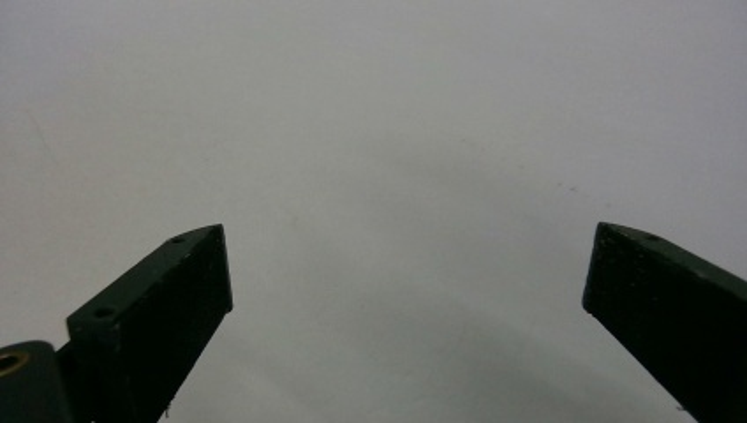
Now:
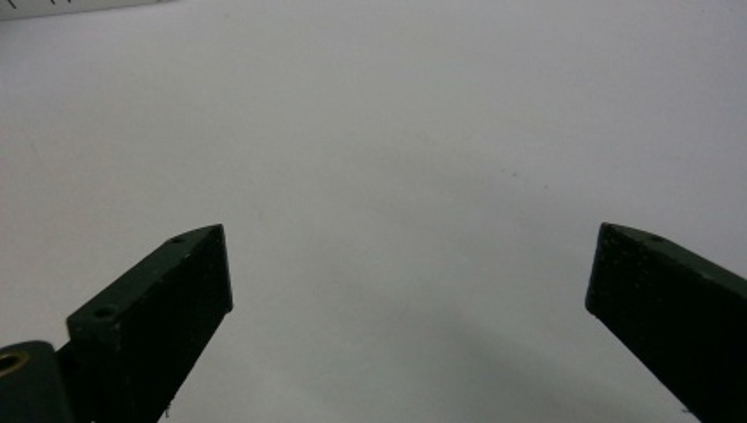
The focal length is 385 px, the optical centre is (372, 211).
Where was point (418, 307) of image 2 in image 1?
[475, 337]
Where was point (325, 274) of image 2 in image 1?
[369, 293]
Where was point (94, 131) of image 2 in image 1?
[106, 115]
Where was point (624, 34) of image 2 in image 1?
[682, 38]
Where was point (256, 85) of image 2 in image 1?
[284, 73]
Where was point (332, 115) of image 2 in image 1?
[369, 111]
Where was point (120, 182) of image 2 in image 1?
[136, 175]
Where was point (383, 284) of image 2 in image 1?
[434, 309]
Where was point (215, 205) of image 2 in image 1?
[243, 207]
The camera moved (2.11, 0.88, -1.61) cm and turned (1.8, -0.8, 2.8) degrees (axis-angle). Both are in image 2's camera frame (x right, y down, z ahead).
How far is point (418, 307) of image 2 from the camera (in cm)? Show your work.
In image 1: (475, 337)
Lens distortion: small
Corrected for the turn = (475, 337) rotated by (-1.8, 0.8, -2.8) degrees = (488, 346)
Parallax in x = 488 - 418 = 70 px
Pixels from centre = 488 - 372 = 116 px
Depth = (focal length * move right - pixels from centre * move ahead) / parallax = (385 * 2.11 - 116 * (-1.61)) / 70 = (812.35 - (-186.76)) / 70 = 999.11 / 70 = 14.3 cm
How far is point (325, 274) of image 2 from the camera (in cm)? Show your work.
In image 1: (369, 293)
Lens distortion: small
Corrected for the turn = (369, 293) rotated by (-1.8, 0.8, -2.8) degrees = (379, 306)
Parallax in x = 379 - 325 = 54 px
Pixels from centre = 379 - 372 = 7 px
Depth = (focal length * move right - pixels from centre * move ahead) / parallax = (385 * 2.11 - 7 * (-1.61)) / 54 = (812.35 - (-11.27)) / 54 = 823.62 / 54 = 15.3 cm
